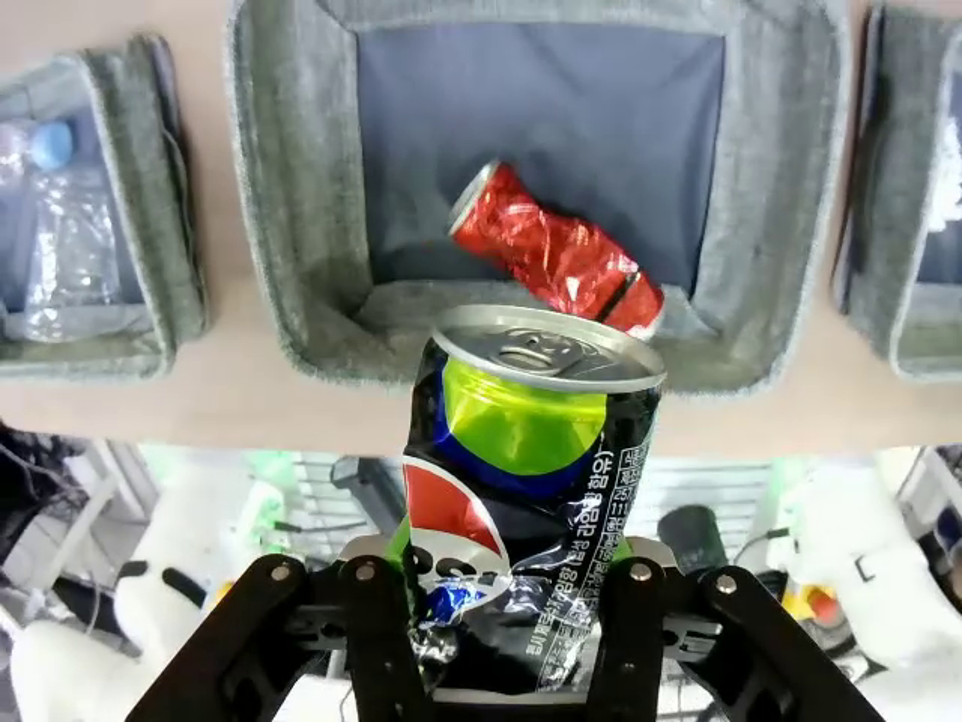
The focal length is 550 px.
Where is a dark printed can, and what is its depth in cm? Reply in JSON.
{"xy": [532, 412], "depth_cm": 11.5}
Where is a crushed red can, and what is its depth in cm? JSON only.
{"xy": [562, 256], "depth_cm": 29.4}
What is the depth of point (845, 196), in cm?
28.8
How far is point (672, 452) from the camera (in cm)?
41.7
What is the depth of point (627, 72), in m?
0.28
